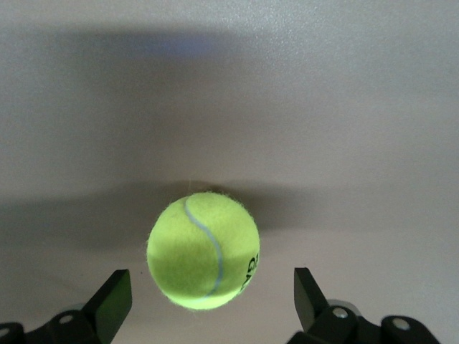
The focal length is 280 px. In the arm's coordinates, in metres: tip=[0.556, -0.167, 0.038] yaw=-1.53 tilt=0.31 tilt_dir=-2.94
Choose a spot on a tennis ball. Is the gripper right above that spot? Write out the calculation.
Tennis ball: pixel (203, 247)
Where the gripper would land: (212, 274)
Offset right in the image: about -0.004 m
Offset up in the image: about 0.029 m
Image right, in the arm's axes = (cos(yaw), sin(yaw)) = (cos(-1.53), sin(-1.53)) = (0.041, -0.999)
Image up, in the arm's axes = (-sin(yaw), cos(yaw)) = (0.999, 0.041)
Move = offset right * image right + offset up * image up = -0.004 * (0.041, -0.999) + 0.029 * (0.999, 0.041) = (0.029, 0.005) m
Target = tip + move = (0.556, -0.167) + (0.029, 0.005) = (0.585, -0.162) m
Length of the move = sqrt(0.029^2 + 0.005^2) = 0.029 m
Lined up (within 0.02 m)? 0.029 >= 0.02, so no
